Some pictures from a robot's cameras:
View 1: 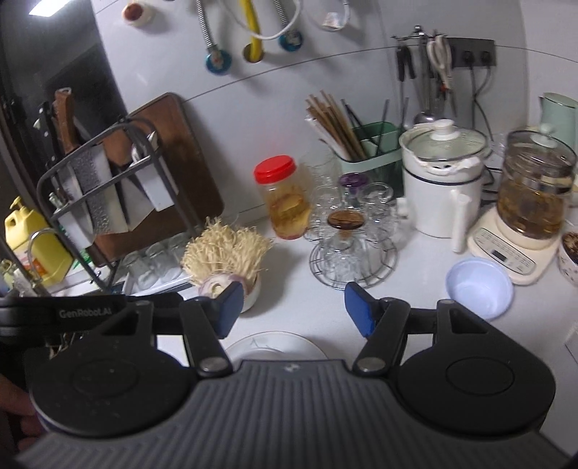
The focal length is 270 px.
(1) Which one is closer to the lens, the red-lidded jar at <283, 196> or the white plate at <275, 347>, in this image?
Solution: The white plate.
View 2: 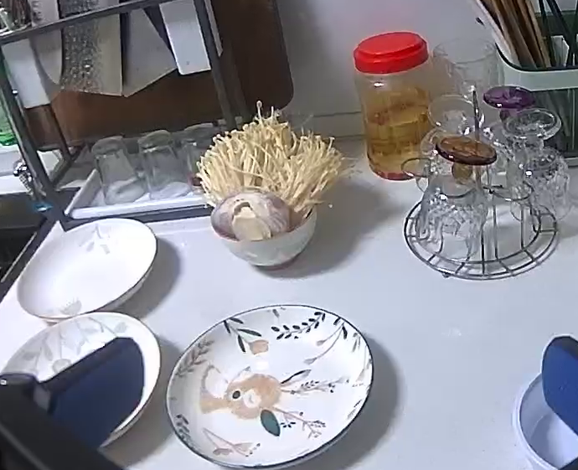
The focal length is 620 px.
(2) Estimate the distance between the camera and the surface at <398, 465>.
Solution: 0.460 meters.
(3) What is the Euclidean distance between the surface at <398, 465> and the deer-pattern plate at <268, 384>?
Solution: 0.143 meters.
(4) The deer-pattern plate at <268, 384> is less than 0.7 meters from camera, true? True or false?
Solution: True.
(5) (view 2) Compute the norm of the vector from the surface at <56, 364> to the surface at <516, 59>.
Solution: 0.614 meters.
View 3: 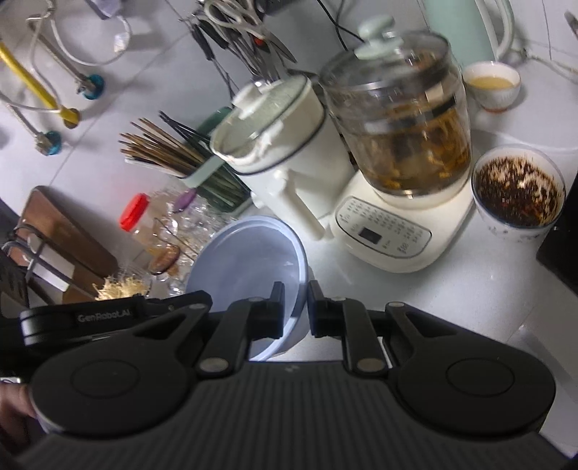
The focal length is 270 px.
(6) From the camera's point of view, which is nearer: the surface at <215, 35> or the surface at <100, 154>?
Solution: The surface at <215, 35>.
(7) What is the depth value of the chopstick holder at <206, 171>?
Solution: 0.472 meters.
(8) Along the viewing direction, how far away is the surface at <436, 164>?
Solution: 0.246 meters.
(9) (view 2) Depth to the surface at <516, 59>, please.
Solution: 0.663 meters.
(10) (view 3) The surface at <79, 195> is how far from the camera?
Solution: 0.475 meters.
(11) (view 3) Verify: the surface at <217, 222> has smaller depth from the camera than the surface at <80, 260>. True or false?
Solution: True.
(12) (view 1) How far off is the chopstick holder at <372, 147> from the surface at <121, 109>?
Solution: 0.568 meters.
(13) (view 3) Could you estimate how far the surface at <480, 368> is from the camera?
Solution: 0.046 meters.
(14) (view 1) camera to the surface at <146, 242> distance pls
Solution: 0.564 meters.
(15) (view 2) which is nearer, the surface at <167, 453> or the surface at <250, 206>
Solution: The surface at <167, 453>.
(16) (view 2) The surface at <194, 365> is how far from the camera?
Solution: 0.567 meters.
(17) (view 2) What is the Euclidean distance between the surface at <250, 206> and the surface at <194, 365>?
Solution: 0.169 meters.
